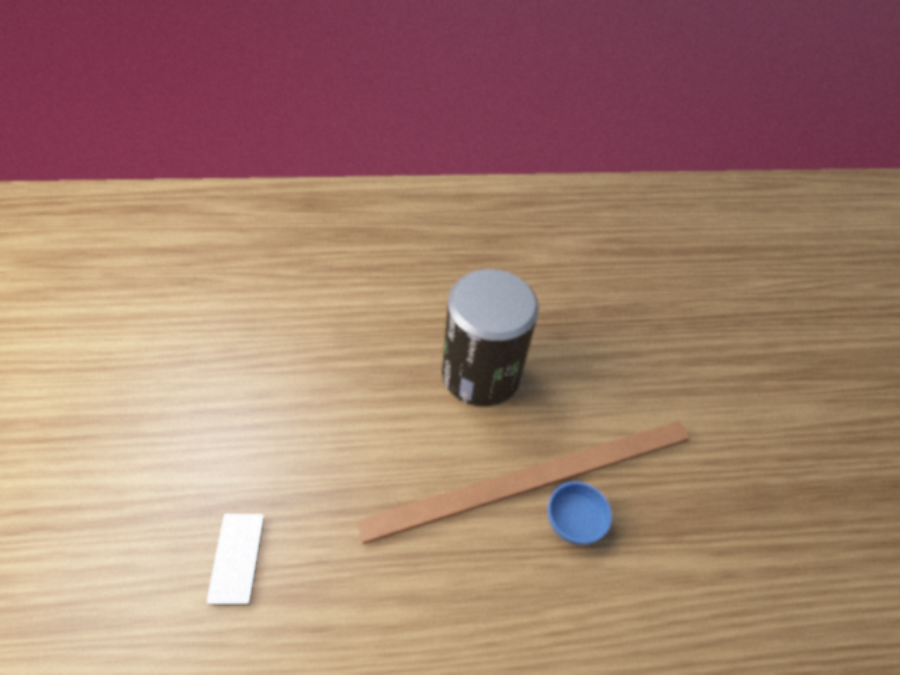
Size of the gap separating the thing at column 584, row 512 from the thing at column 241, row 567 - 0.23 meters
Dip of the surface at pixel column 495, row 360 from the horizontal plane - 90°
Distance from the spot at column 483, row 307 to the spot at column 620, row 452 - 0.18 meters
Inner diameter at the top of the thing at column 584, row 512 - 0.05 meters
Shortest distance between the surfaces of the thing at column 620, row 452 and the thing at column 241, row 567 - 0.07 meters
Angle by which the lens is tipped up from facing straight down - 37°
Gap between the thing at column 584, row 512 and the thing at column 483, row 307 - 0.09 meters
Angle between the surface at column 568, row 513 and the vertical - 90°
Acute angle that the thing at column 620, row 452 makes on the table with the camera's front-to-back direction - 66°
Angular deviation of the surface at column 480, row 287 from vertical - 90°
